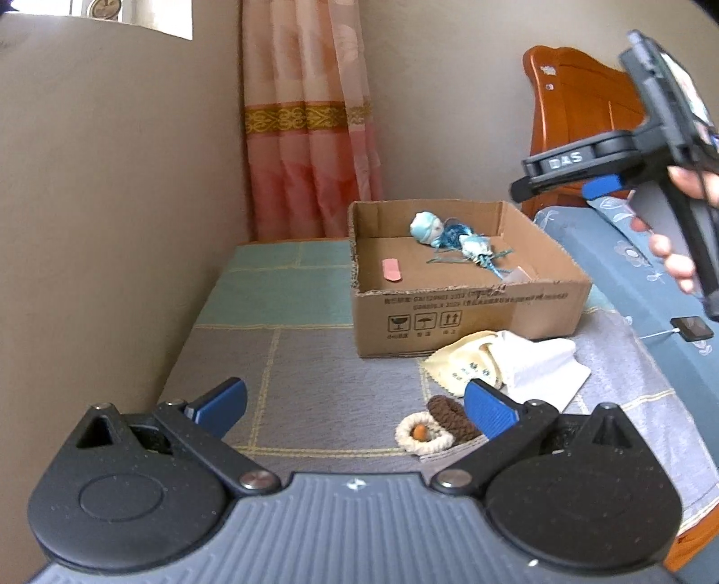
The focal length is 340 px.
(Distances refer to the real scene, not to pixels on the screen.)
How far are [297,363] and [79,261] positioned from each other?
0.221 meters

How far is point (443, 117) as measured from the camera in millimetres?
1015

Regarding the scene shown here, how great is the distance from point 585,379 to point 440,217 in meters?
0.319

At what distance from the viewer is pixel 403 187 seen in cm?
115.0

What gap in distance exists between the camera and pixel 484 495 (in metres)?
0.056

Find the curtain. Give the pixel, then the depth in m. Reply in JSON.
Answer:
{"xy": [310, 121], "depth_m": 0.648}

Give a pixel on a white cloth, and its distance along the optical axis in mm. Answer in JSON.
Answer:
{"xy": [544, 366], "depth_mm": 268}

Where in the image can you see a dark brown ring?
(451, 418)

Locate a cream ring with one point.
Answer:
[422, 433]

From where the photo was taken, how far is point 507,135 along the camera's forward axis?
3.450 feet

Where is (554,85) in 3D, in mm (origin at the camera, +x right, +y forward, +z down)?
(693, 828, -752)

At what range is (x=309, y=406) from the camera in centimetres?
27.5

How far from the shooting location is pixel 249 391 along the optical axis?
11.31 inches

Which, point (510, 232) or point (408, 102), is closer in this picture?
point (510, 232)

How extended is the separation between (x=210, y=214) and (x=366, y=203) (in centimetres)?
25.1

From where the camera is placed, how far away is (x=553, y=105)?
0.852m

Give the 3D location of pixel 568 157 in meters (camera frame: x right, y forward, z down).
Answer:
(0.136, 0.168, -0.092)

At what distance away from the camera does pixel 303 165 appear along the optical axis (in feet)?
2.293

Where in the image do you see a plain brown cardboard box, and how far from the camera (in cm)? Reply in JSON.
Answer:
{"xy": [467, 309], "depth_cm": 29.1}

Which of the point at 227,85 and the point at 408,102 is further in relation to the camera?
the point at 408,102

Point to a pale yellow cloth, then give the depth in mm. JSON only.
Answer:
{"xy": [458, 364], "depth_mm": 300}

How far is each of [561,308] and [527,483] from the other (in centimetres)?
30.4

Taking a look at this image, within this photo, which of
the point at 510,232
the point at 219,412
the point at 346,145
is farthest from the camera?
the point at 346,145
